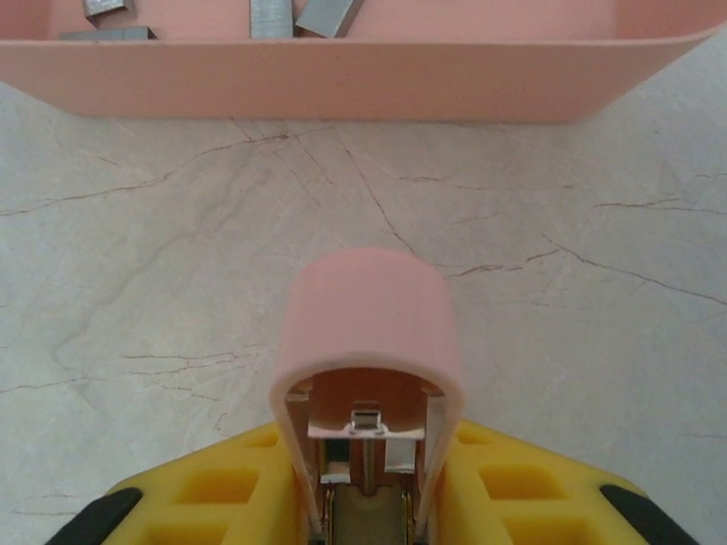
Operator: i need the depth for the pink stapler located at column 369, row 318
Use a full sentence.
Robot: The range from the camera to the pink stapler located at column 369, row 318 is 5.0 centimetres.
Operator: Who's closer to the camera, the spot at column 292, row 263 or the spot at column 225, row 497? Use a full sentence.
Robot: Between the spot at column 292, row 263 and the spot at column 225, row 497, the one more in the foreground is the spot at column 225, row 497.
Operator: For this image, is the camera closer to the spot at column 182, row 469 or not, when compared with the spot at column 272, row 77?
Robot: yes
